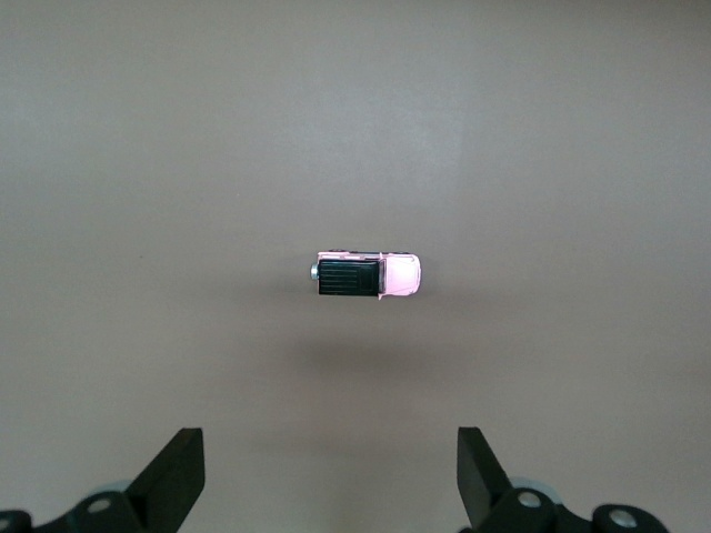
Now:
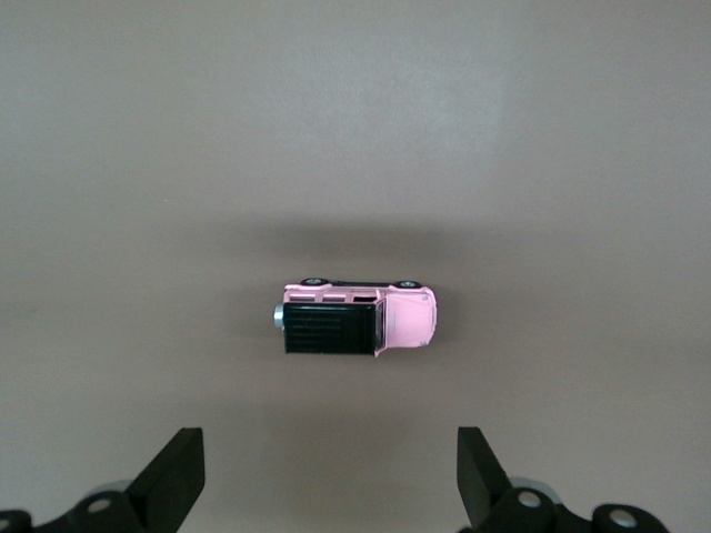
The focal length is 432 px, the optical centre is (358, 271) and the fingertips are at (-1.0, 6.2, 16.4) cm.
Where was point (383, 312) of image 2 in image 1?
[384, 268]
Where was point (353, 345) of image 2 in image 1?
[365, 290]
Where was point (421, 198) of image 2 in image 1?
[410, 195]
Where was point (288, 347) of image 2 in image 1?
[320, 290]
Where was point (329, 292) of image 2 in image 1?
[348, 255]
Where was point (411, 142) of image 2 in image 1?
[403, 158]
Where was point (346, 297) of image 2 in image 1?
[359, 258]
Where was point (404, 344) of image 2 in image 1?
[399, 292]
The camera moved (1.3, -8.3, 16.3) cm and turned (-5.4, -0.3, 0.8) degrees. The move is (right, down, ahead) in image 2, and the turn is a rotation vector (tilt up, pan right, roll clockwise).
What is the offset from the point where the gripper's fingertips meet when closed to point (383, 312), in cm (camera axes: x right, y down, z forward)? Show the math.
Same point in image 1: (384, 268)
Lens distortion: small
Without the rotation = (384, 268) rotated by (5.4, 0.3, -0.8) degrees = (386, 227)
Shift in y = 227 − 312 = -85 px
Pixels from centre = 227 − 271 = -44 px
Depth = (focal length × move down − pixels from centre × move ahead) / shift = (432 × (-8.3) − (-44) × 16.3) / (-85) = (-3585.6 − (-717.2)) / (-85) = -2868.4 / (-85) = 33.7 cm
Right of the camera = (x − centre x) × depth / focal length = (383 − 358) × 33.7 / 432 = 2.0 cm
Down from the camera = (y − centre y) × depth / focal length = (312 − 271) × 33.7 / 432 = 3.2 cm
From the fingertips = (right, down, depth) − fingertips = (2.0, 3.2, 33.7) − (-1.0, 6.2, 16.4) = (3.0, -3.0, 17.3) cm
Would closing now pinch that exact spot? no
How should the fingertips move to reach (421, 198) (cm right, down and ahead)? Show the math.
Same point in image 1: (410, 195)
Lens distortion: small
Without the rotation = (410, 195) rotated by (5.4, 0.3, -0.8) degrees = (412, 151)
Shift in y = 151 − 198 = -47 px
Pixels from centre = 151 − 271 = -120 px
Depth = (focal length × move down − pixels from centre × move ahead) / shift = (432 × (-8.3) − (-120) × 16.3) / (-47) = (-3585.6 − (-1956)) / (-47) = -1629.6 / (-47) = 34.7 cm
Right of the camera = (x − centre x) × depth / focal length = (421 − 358) × 34.7 / 432 = 5.1 cm
Down from the camera = (y − centre y) × depth / focal length = (198 − 271) × 34.7 / 432 = -5.9 cm
From the fingertips = (right, down, depth) − fingertips = (5.1, -5.9, 34.7) − (-1.0, 6.2, 16.4) = (6.1, -12.1, 18.3) cm
Would closing now pinch that exact spot? no
